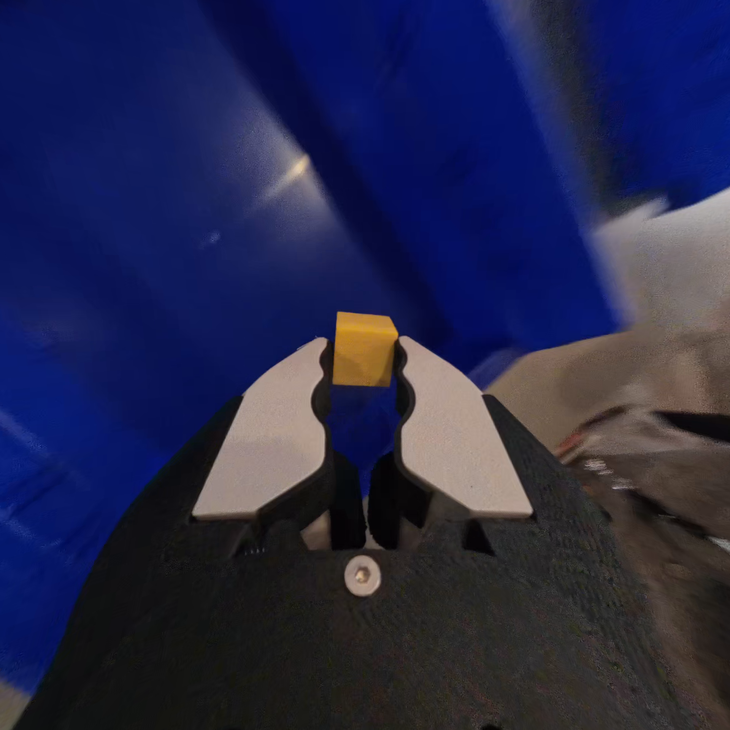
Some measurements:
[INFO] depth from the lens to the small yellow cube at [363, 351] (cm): 13
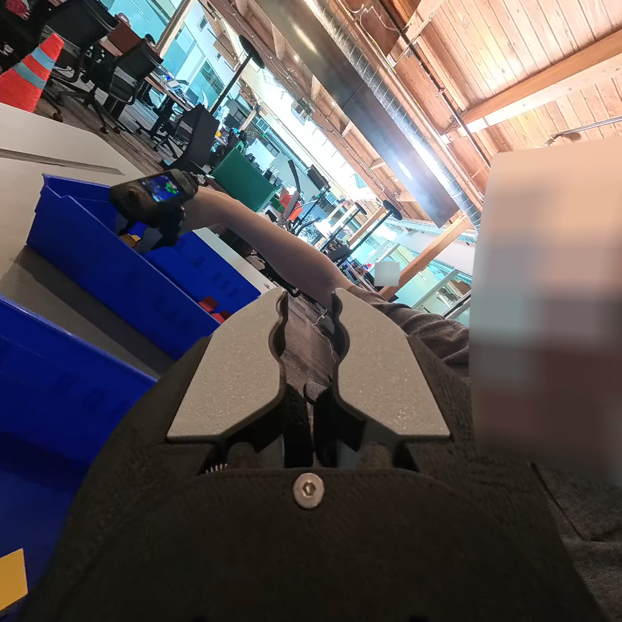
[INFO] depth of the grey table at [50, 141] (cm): 58
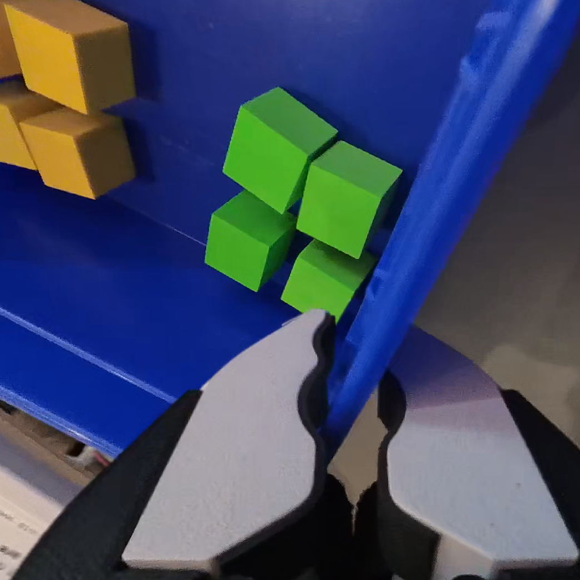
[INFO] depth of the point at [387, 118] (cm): 15
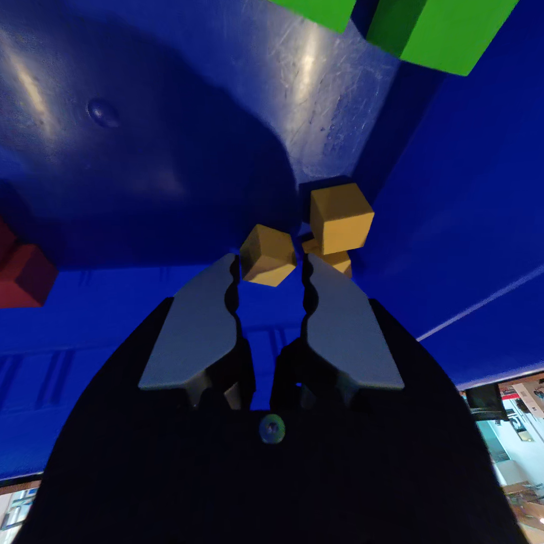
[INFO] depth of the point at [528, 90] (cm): 7
